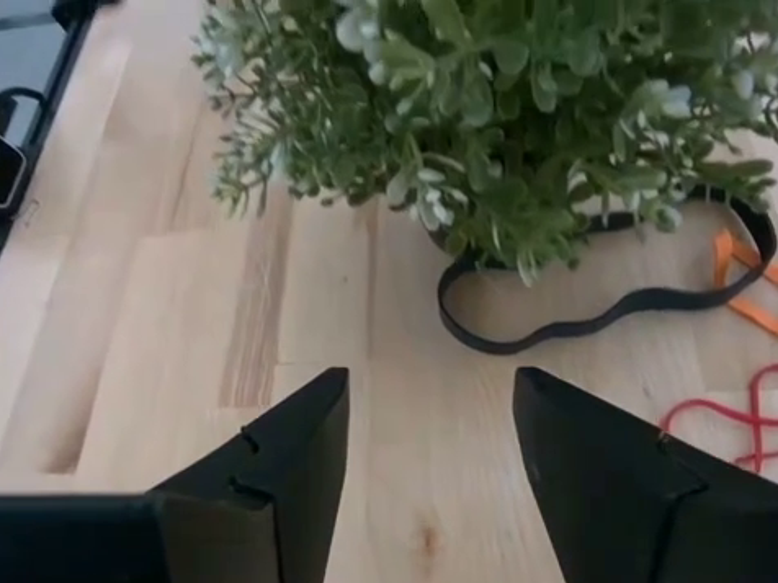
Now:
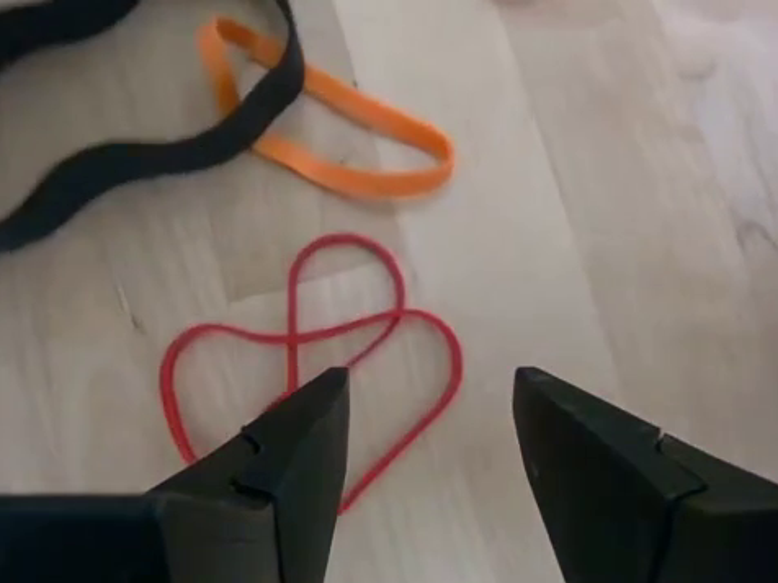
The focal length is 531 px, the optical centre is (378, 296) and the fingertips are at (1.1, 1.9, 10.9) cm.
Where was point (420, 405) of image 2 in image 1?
out of view
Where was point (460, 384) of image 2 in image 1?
out of view
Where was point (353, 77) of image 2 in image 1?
out of view
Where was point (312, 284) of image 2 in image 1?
[767, 392]
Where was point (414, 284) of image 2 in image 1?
out of view
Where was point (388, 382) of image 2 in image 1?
out of view
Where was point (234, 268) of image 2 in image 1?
[709, 371]
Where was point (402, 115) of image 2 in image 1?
out of view
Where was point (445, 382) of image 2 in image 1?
out of view
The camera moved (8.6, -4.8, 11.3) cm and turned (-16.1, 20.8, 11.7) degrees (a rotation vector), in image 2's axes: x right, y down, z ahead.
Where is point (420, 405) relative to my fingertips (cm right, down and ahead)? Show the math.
Match in image 1: out of view, so can't triangulate
Depth by eye: about 13.5 cm
Right of the camera = (x - centre x) * depth / focal length = (420 - 378) * 13.5 / 531 = 1.1 cm
Down from the camera = (y - centre y) * depth / focal length = (405 - 296) * 13.5 / 531 = 2.8 cm
From the fingertips = (right, down, depth) - fingertips = (1.1, 2.8, 13.5) - (1.1, 1.9, 10.9) = (0.0, 0.9, 2.6) cm
Would closing now pinch that exact spot? no
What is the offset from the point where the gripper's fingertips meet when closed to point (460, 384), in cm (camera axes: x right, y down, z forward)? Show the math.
Match in image 1: out of view, so can't triangulate
Depth by eye: about 13.6 cm
Right of the camera = (x - centre x) * depth / focal length = (460 - 378) * 13.6 / 531 = 2.1 cm
Down from the camera = (y - centre y) * depth / focal length = (384 - 296) * 13.6 / 531 = 2.3 cm
From the fingertips = (right, down, depth) - fingertips = (2.1, 2.3, 13.6) - (1.1, 1.9, 10.9) = (1.0, 0.4, 2.7) cm
Would closing now pinch that exact spot? no
